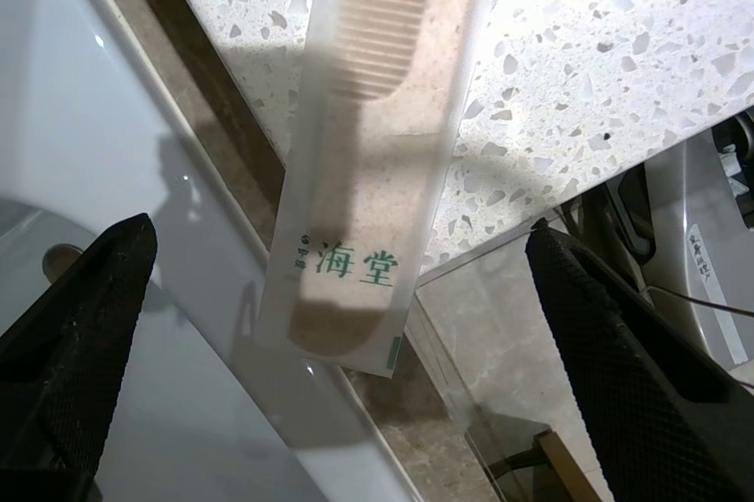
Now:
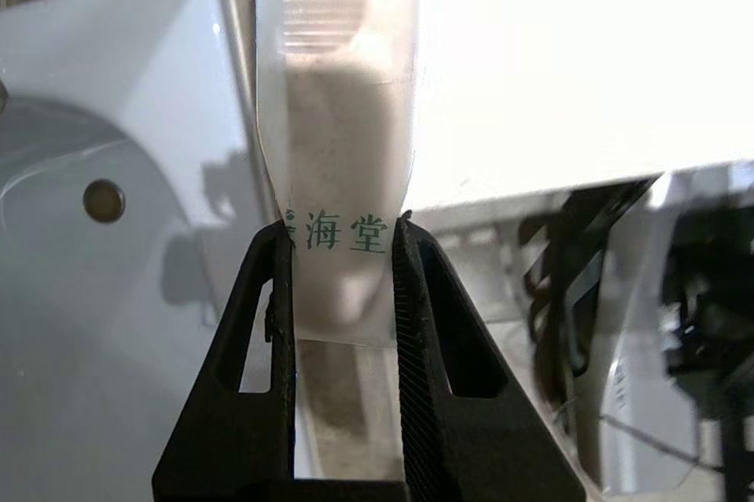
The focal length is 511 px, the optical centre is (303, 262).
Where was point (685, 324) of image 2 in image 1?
[744, 162]
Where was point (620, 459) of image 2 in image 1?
[722, 332]
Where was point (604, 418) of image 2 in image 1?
[692, 300]
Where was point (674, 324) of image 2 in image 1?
[735, 167]
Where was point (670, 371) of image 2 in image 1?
[745, 218]
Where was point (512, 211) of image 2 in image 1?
hidden
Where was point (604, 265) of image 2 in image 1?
hidden
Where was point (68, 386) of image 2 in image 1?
[114, 464]
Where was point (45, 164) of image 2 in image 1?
out of view
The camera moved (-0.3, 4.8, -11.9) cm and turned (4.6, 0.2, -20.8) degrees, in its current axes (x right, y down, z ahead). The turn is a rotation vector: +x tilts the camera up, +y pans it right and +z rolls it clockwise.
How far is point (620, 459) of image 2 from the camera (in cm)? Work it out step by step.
In image 1: (722, 332)
Lens distortion: small
Without the rotation = (722, 332) rotated by (-4.6, -0.2, 20.8) degrees = (669, 522)
Disparity in y = 522 - 459 = 63 px
Pixels from centre = 522 - 262 = 260 px
Depth = (focal length * move down - pixels from centre * move ahead) / disparity = (511 * 4.8 - 260 * (-11.9)) / 63 = (2452.8 - (-3094)) / 63 = 5546.8 / 63 = 88.0 cm
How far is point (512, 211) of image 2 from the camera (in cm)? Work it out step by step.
In image 1: hidden, so can't triangulate
Estimated depth: about 107.7 cm
